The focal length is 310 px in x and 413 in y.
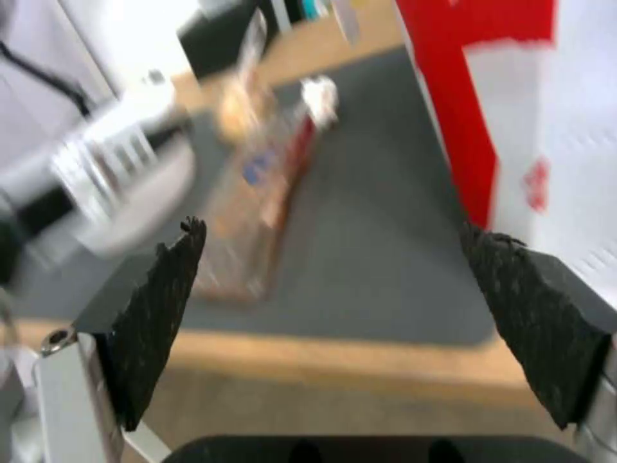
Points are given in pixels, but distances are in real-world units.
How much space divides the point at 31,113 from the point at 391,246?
1.333m

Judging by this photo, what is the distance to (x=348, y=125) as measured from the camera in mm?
414

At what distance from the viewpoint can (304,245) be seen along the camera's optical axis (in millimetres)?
324

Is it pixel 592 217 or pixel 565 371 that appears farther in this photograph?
pixel 592 217

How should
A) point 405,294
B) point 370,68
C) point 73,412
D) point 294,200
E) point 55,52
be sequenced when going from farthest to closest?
point 55,52, point 370,68, point 294,200, point 405,294, point 73,412

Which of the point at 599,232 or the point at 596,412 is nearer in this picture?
the point at 596,412

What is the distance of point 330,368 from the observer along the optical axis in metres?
0.244

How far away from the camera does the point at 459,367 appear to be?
0.203 meters

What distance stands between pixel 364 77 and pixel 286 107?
0.427 feet

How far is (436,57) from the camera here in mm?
177

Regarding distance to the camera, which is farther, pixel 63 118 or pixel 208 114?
pixel 63 118

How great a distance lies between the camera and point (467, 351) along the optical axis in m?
0.206

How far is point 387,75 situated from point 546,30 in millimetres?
345

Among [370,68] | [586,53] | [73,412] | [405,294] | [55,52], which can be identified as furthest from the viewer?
[55,52]

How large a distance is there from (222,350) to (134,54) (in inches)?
36.19

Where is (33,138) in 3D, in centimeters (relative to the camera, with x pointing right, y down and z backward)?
(-94.3, -23.5, -105.7)

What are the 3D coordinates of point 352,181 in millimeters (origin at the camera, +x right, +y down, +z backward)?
(47, -41, -349)

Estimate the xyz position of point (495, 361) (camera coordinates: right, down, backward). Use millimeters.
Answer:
(118, 62, -197)

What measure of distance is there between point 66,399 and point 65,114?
130.9 cm

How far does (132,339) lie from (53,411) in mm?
21

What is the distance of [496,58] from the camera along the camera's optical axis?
5.79 inches

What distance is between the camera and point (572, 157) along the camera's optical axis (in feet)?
0.485

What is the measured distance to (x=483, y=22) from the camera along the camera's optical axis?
0.475 ft
